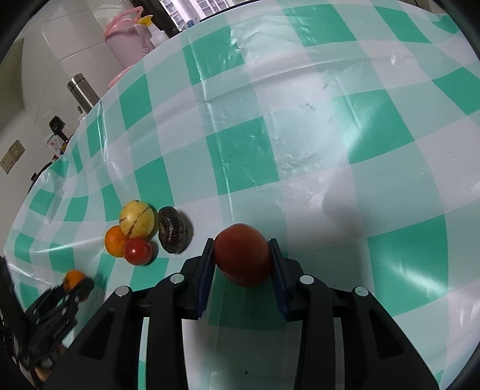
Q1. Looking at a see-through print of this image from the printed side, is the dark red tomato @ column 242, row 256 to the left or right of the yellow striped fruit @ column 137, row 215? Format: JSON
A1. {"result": "right"}

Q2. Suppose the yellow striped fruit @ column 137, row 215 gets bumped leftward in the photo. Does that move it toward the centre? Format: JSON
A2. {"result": "no"}

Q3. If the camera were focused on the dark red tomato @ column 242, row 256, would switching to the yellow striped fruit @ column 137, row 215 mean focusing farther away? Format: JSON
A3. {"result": "yes"}

